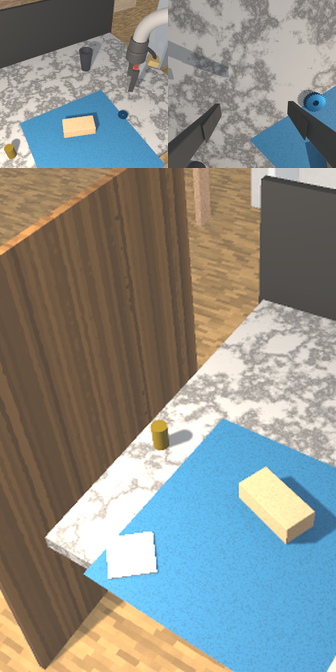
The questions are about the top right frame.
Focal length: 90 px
Straight-line distance, the gear at pixel (316,104) to the surface at (194,53) (cm)?
Answer: Roughly 25.9 cm
Need depth of the gear at pixel (316,104) from the camera. [cm]
Answer: Roughly 19.1 cm
quick check: the surface at (290,123) or the surface at (290,61) closer to cam?
Answer: The surface at (290,61)
Depth estimate for the surface at (194,53), please. [cm]
Answer: Roughly 17.4 cm
i need the depth for the surface at (169,136)
[cm]
Answer: Roughly 22.1 cm
